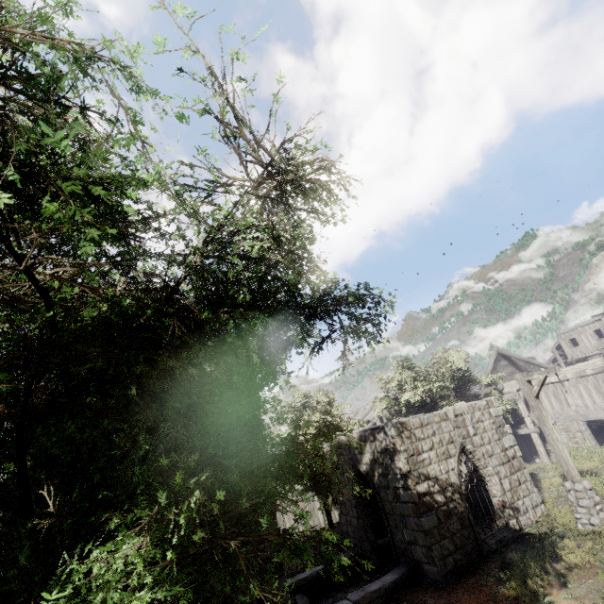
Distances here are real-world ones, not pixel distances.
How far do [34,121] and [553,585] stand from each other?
12.6m

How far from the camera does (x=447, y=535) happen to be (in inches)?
391

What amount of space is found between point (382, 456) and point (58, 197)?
40.9 feet

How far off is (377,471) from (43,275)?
1257cm

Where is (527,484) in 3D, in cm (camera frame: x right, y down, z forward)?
(900, 730, 1208)

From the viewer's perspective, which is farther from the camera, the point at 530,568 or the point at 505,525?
the point at 505,525

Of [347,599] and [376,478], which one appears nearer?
[347,599]

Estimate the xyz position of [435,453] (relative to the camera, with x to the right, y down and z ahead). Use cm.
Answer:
(495, 561, 1119)

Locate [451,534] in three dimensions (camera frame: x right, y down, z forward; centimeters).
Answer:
(495, 770, 999)

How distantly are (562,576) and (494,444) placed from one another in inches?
195

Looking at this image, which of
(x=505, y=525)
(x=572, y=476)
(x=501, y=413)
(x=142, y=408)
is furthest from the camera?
(x=501, y=413)

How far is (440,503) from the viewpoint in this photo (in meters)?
10.4

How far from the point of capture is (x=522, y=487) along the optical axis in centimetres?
1193

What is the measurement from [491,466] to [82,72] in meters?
15.3

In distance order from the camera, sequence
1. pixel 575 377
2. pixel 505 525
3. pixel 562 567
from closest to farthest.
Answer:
pixel 562 567, pixel 505 525, pixel 575 377

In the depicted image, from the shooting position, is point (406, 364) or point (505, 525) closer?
point (505, 525)

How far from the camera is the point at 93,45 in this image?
1378mm

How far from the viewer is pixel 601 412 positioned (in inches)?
722

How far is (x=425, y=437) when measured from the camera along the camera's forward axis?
11336mm

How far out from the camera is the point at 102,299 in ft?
9.33

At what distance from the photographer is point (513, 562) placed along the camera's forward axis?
8133mm

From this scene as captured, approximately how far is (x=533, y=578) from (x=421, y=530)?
2.91 metres

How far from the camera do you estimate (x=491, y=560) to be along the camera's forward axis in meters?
9.68
